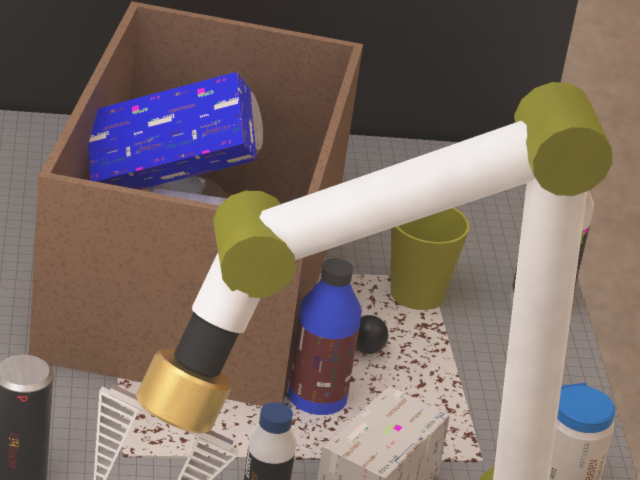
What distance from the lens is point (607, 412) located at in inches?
76.10

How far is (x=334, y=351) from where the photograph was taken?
200.0 centimetres

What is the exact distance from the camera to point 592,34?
485.8 cm

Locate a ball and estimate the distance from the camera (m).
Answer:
(372, 334), 2.112 m

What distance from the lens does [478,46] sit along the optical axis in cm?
246.2

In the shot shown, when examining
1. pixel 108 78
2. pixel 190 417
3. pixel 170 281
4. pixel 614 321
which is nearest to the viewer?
pixel 190 417

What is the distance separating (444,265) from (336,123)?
0.680 feet

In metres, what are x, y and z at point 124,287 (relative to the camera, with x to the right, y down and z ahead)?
(-0.190, 0.046, 1.992)

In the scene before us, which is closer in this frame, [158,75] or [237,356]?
[237,356]

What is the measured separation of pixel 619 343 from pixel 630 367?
7.3cm

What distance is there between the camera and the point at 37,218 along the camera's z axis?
6.445 ft

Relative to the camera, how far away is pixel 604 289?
13.000ft

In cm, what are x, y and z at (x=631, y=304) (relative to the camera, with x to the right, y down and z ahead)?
(59.9, 12.4, 393.1)

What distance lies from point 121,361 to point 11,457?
0.216 m

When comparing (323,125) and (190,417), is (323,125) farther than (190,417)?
Yes

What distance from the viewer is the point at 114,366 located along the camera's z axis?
80.57 inches

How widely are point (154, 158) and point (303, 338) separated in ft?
0.806

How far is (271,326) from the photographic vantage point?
199.0 centimetres
